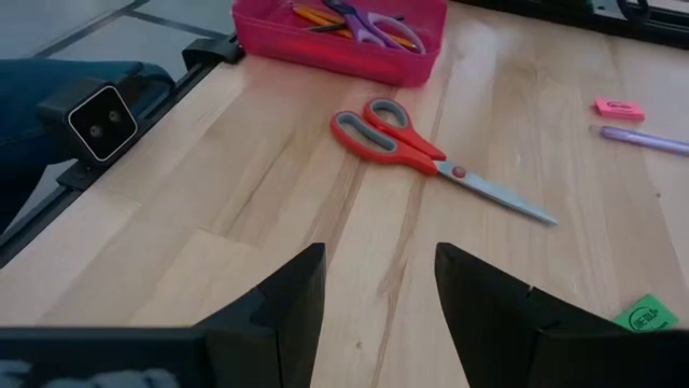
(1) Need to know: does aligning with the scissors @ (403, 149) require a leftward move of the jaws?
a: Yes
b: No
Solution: b: No
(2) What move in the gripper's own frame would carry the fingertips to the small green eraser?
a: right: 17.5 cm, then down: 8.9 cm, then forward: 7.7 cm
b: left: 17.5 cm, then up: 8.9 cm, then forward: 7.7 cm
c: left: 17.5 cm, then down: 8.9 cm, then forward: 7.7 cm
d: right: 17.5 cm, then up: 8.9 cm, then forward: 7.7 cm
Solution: a: right: 17.5 cm, then down: 8.9 cm, then forward: 7.7 cm
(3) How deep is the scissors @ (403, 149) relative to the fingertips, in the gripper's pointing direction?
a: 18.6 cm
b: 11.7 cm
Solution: a: 18.6 cm
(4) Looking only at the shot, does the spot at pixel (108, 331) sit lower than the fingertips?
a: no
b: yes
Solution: b: yes
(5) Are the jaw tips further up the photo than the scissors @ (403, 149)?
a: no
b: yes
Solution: a: no
